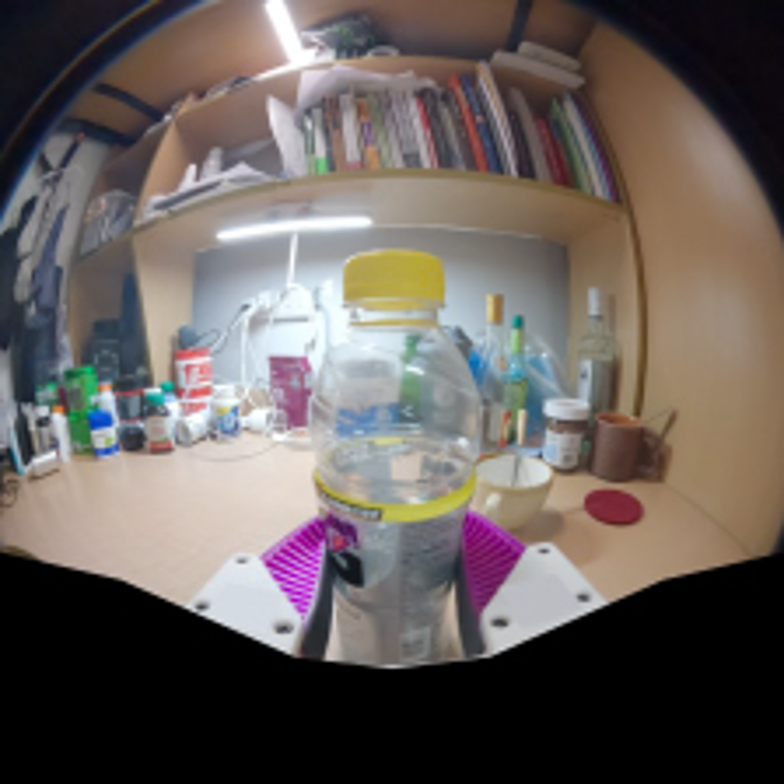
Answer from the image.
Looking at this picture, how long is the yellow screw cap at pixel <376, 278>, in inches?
1.3
